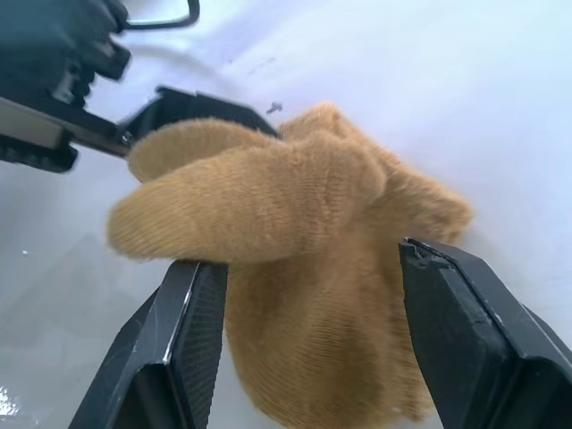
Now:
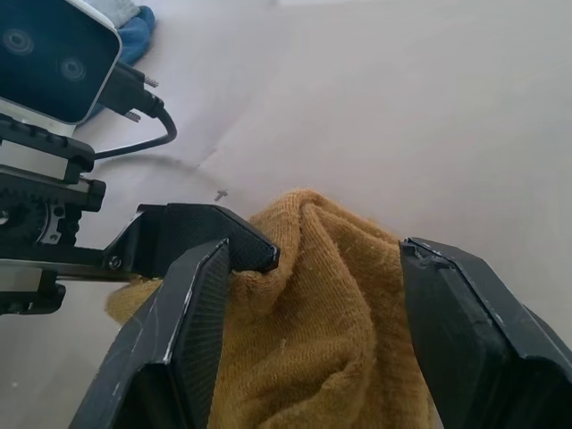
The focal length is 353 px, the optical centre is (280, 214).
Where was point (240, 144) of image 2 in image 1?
[299, 63]
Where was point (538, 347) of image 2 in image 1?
on the gripper
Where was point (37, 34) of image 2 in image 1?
out of view
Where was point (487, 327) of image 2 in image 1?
on the gripper
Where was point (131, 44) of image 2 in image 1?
out of view
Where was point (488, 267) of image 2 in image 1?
on the gripper
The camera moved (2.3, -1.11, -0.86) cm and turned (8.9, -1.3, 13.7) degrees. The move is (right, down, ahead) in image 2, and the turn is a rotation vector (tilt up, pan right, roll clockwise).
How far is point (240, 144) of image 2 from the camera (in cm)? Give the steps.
In image 1: (299, 63)
Lens distortion: small
With the camera's turn undone = (299, 63) rotated by (-8.9, 1.3, -13.7) degrees = (278, 123)
Disparity in x = 278 - 240 = 38 px
Pixels from centre = 278 - 280 = -2 px
Depth = (focal length * move right - pixels from centre * move ahead) / disparity = (353 * 2.3 - (-2) * (-0.86)) / 38 = (811.9 - 1.72) / 38 = 810.18 / 38 = 21.3 cm
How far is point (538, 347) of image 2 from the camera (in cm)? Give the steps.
In image 1: it moves with the camera, so can't triangulate
Depth ≈ 5.7 cm
